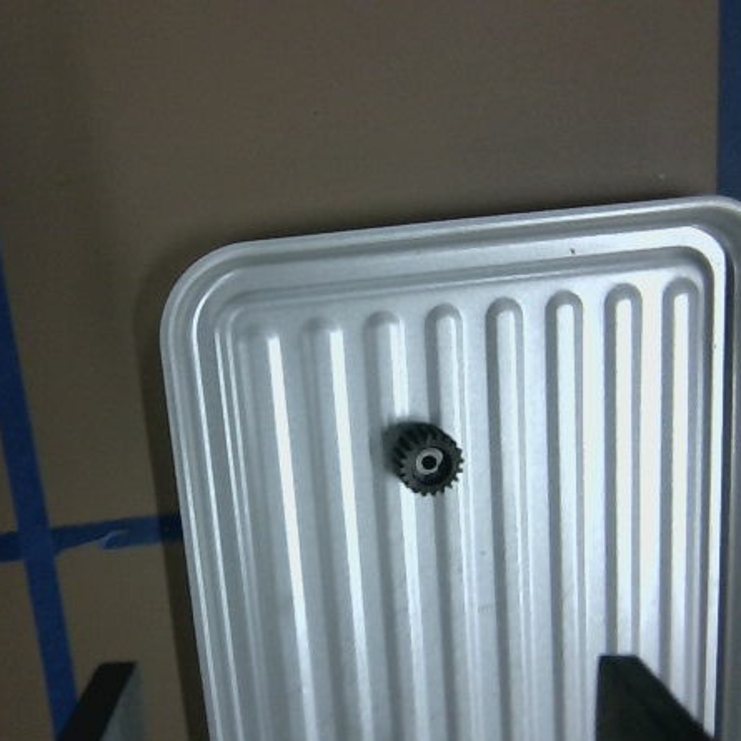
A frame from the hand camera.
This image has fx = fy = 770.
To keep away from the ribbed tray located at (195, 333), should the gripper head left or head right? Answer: Right.
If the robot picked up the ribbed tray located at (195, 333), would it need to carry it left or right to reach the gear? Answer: Right.
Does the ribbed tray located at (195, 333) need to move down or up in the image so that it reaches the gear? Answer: Down.
